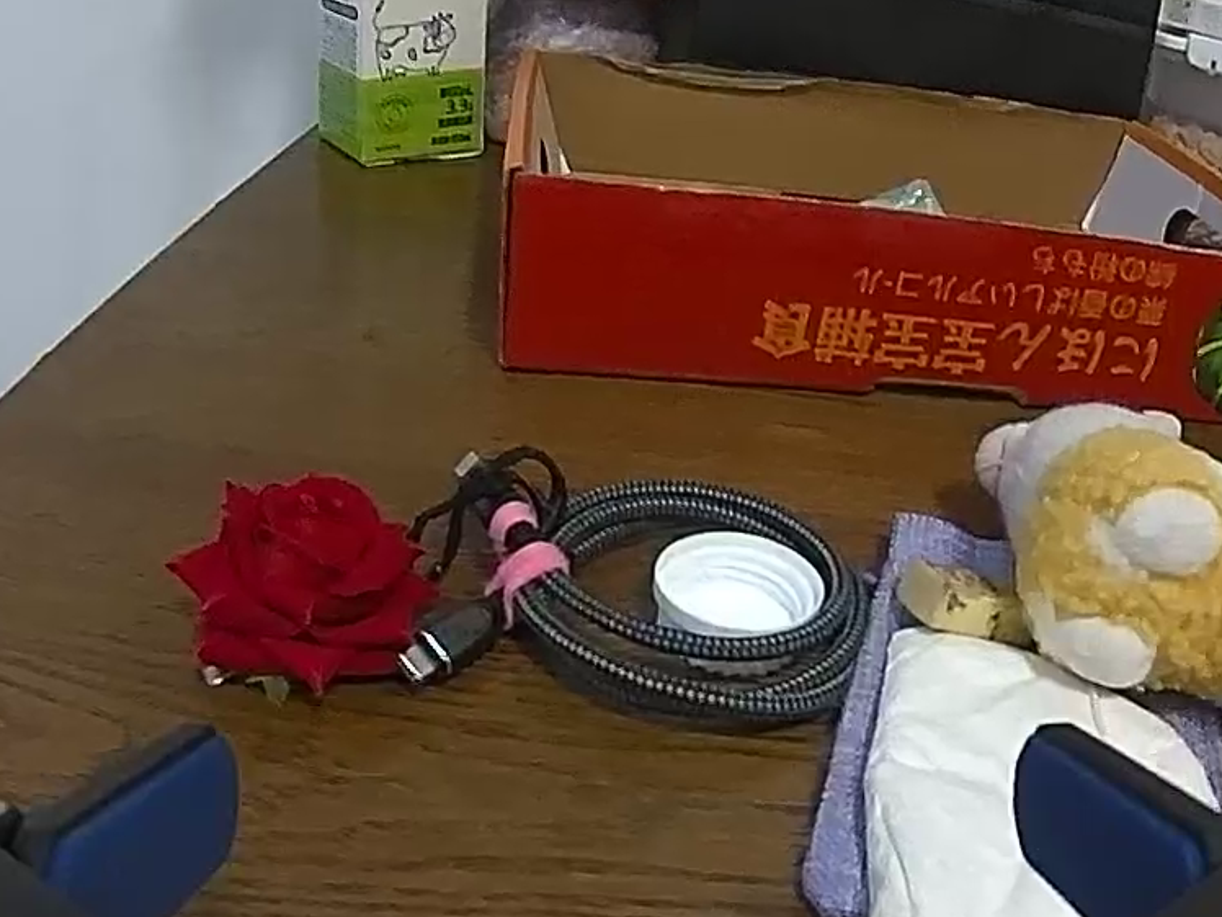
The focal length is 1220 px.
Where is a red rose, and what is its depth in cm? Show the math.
Pixel: (311, 587)
Edge pixels: (199, 607), (421, 550)
Span in pixels = √((421 − 199)² + (607 − 550)²) = 229 px
Real span ≈ 5.1 cm
Distance = focal length × real span ÷ span in pixels = 1220 × 5.1 ÷ 229 = 27.2 cm
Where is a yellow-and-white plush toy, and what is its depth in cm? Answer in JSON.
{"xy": [1155, 566], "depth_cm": 25.0}
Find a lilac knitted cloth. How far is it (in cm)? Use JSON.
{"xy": [838, 845], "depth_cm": 22.8}
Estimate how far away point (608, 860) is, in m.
0.231
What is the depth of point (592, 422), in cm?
39.4
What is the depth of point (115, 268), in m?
0.850
